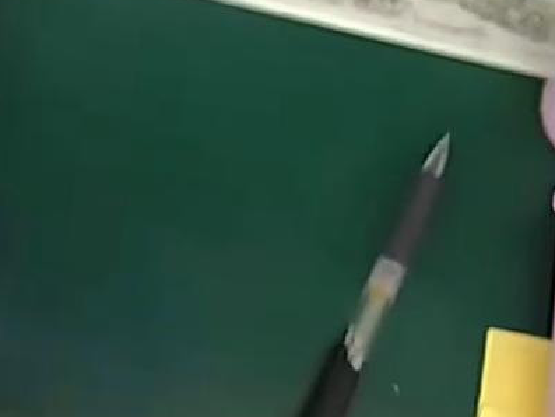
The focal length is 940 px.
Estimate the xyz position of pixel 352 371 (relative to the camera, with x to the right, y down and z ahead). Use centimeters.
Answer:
(2.6, 5.7, 32.3)

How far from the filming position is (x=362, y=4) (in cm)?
38.4

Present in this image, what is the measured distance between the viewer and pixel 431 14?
0.38 metres

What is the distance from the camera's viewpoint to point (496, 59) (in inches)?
14.86

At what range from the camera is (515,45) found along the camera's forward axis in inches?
14.86

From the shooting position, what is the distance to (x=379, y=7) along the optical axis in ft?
1.26

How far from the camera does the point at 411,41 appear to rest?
381 millimetres

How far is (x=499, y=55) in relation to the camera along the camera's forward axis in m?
0.38

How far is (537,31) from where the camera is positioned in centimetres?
37.8

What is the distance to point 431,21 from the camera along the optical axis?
38.2 centimetres
